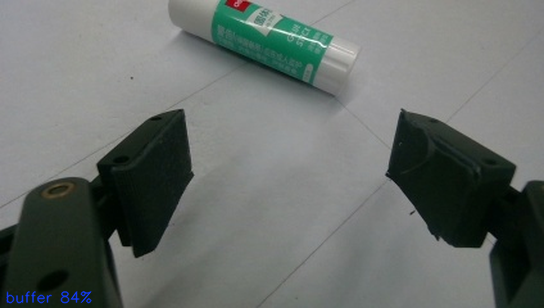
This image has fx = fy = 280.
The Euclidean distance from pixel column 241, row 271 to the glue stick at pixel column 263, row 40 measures 4.0 inches.
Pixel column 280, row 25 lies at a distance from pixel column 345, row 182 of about 3.1 inches.
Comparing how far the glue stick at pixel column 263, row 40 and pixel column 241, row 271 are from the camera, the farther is the glue stick at pixel column 263, row 40.
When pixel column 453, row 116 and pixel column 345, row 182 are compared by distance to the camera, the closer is pixel column 345, row 182.
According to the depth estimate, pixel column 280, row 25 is 5.1 inches from the camera.
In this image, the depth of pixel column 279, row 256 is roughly 4.3 inches.
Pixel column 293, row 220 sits 4.6 inches from the camera.
